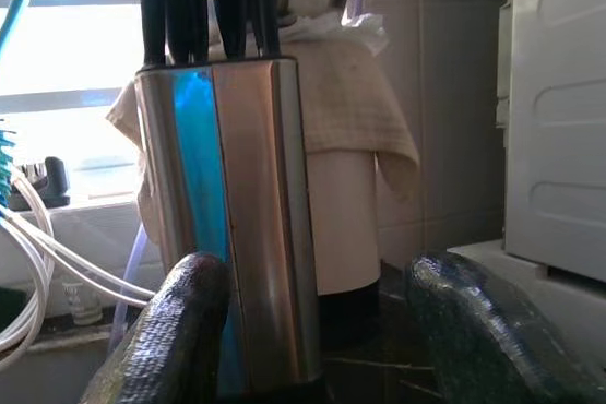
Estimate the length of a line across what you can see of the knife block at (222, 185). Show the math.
True size ≈ 22.9 cm
Edges: (211, 63), (242, 394)
Apparent size = √((242 − 211)² + (394 − 63)²) = 332 px
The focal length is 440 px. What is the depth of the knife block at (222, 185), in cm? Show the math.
Distance = focal length × true size / apparent size = 440 × 22.9 / 332 = 30.3 cm
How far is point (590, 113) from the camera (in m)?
0.351
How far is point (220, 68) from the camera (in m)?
0.276
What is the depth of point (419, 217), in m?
0.632
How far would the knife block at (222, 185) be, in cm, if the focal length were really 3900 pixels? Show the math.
Distance = focal length × true size / apparent size = 3900 × 22.9 / 332 = 269.0 cm
